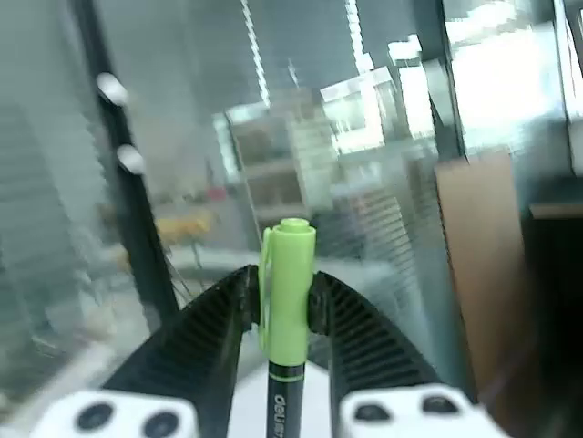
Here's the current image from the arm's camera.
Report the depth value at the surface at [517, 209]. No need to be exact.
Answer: 1.16 m.
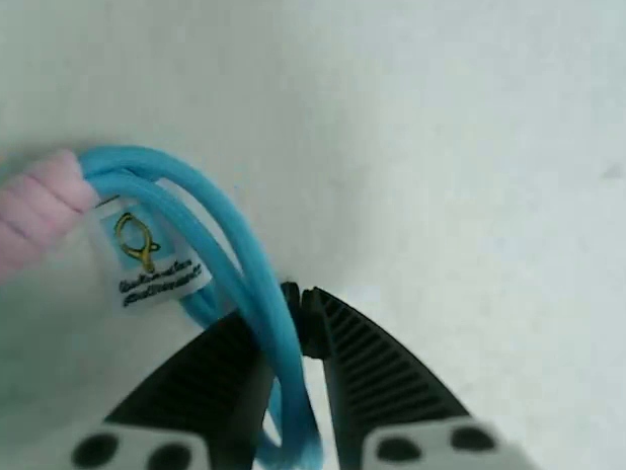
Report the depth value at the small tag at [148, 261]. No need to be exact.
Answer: 0.15 m.
